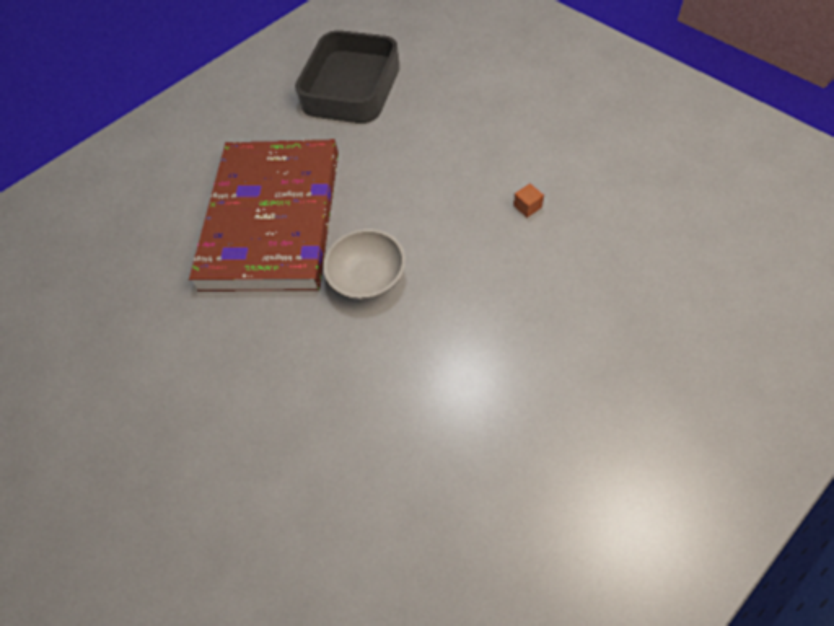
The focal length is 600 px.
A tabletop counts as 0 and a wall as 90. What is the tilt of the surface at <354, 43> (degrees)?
Roughly 88 deg

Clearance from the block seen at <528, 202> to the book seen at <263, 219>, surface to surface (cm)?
Roughly 21.7 centimetres

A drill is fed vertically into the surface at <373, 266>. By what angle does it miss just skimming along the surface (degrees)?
Roughly 89 deg

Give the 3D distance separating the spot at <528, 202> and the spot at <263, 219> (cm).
Roughly 30.4 centimetres

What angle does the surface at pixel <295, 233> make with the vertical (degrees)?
Roughly 90 deg

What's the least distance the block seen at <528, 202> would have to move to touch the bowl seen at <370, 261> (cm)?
Roughly 14.5 centimetres

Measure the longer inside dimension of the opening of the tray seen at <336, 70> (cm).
Roughly 12.3 centimetres

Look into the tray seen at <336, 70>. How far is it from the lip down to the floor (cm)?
Roughly 2.9 centimetres

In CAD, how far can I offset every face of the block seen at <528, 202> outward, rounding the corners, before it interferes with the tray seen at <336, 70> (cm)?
Roughly 23.0 centimetres

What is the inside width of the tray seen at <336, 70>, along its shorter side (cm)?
Roughly 10.2 centimetres

